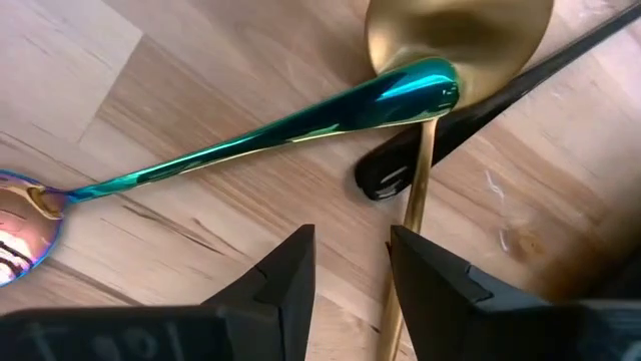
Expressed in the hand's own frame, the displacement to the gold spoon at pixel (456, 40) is 2.7 cm to the right, 6.1 cm up and 0.7 cm forward.
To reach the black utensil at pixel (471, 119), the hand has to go right.
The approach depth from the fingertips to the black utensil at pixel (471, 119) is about 1.5 cm.
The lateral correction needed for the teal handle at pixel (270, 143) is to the left.
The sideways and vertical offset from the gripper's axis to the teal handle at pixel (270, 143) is 2.9 cm to the left and 2.9 cm up.
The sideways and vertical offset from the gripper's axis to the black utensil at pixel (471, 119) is 3.9 cm to the right and 3.6 cm up.
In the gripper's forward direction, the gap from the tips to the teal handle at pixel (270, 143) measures 0.9 cm.
